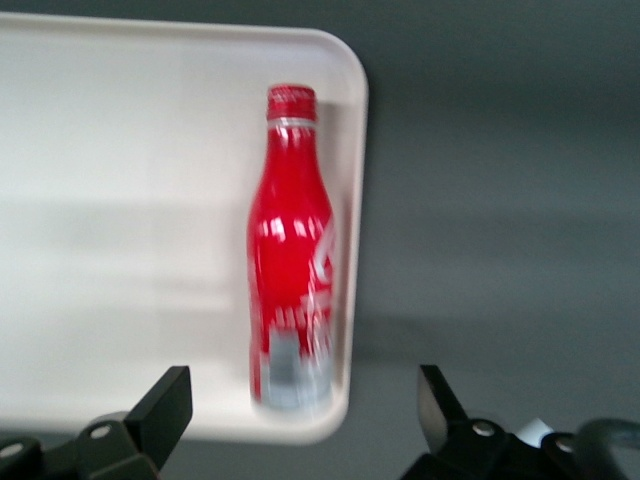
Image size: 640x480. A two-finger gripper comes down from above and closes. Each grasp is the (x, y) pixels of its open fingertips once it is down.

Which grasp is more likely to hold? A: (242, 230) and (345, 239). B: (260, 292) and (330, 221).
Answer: A

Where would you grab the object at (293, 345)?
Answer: [[236, 256], [352, 258]]

